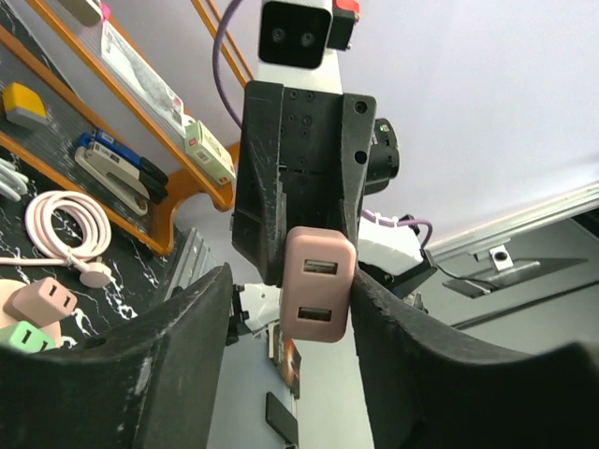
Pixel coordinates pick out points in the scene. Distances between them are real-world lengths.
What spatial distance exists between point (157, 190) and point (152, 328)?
58.9 centimetres

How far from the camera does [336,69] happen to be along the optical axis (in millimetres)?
237

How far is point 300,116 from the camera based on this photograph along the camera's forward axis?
0.227 m

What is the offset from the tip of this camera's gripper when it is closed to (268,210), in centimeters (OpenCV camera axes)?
(-1.0, -2.7, 2.9)

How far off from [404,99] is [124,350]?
724mm

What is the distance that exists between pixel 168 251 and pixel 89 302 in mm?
184

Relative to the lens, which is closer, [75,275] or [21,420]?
[21,420]

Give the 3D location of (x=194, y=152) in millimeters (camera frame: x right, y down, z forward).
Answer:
(-157, -120, 586)

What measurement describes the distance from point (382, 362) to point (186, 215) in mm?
782

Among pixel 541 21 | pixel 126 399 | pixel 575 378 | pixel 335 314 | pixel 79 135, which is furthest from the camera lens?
pixel 541 21

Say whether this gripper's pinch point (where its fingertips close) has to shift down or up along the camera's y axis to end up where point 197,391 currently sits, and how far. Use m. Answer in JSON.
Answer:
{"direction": "down", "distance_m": 0.028}

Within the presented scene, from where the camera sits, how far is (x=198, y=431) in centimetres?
10.5

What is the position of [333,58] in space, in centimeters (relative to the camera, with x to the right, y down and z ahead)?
(2.7, -11.0, 23.7)

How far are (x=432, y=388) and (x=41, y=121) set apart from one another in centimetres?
57.7

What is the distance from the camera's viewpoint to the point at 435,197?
836 mm

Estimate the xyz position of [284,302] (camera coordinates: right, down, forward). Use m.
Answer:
(-0.003, 0.029, 0.139)

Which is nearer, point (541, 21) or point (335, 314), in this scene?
point (335, 314)

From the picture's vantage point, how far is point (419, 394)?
67 millimetres

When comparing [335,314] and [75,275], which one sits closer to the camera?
[335,314]

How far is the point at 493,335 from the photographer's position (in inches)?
92.38

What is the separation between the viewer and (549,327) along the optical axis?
224.3 cm

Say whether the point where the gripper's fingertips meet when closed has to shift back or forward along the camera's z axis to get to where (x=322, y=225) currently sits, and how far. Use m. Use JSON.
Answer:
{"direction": "forward", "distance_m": 0.088}

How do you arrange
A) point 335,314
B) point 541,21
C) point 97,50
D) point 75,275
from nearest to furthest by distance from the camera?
1. point 335,314
2. point 97,50
3. point 75,275
4. point 541,21

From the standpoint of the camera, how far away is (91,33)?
44.2 cm

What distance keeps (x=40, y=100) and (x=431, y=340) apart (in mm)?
595

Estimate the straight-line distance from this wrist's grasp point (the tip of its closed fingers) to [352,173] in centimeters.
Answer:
8.0

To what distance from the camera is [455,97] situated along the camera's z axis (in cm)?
69.9
